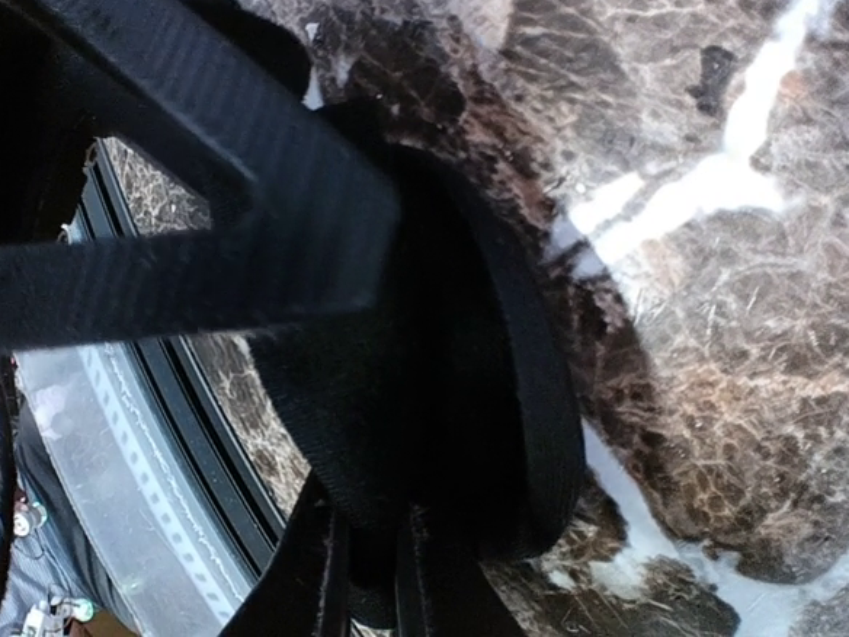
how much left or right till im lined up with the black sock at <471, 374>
0.5 inches right.
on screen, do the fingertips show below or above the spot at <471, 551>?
Above.
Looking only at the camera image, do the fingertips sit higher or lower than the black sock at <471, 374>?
Lower.
